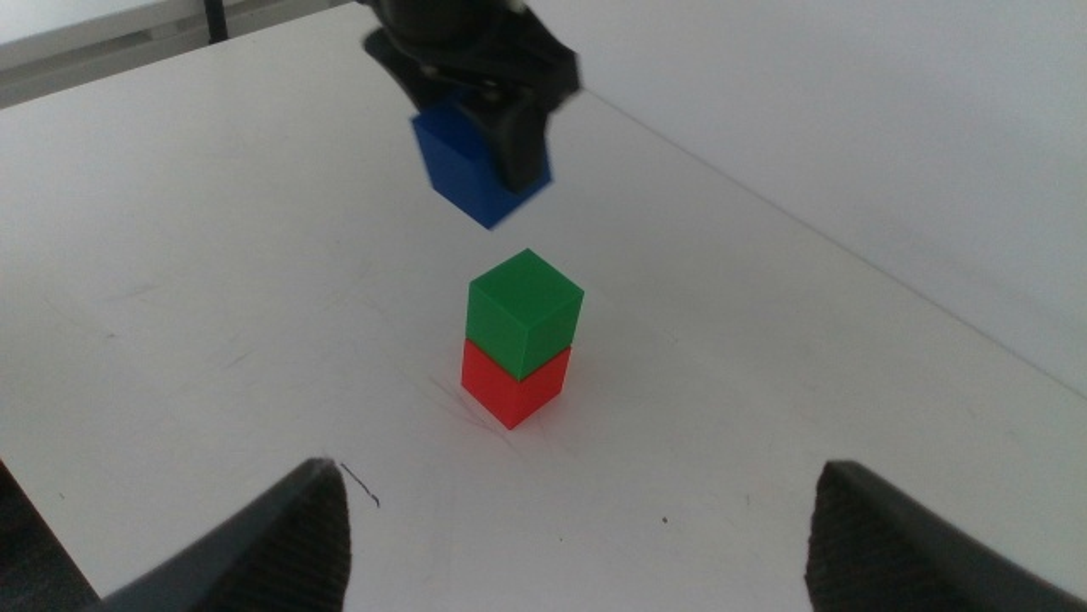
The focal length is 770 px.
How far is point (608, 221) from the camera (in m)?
0.67
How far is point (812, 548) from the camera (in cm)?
11.8
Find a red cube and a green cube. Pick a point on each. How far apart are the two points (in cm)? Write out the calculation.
Red cube: pixel (512, 398), depth ≈ 48.8 cm
Green cube: pixel (522, 296), depth ≈ 45.2 cm
Offset across the image ≈ 6.5 cm
Depth offset = 48.8 − 45.2 = 3.6 cm
Distance = √(offset across the image² + depth offset²) = √(6.5² + 3.6²) = 7.4 cm
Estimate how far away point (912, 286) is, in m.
0.67
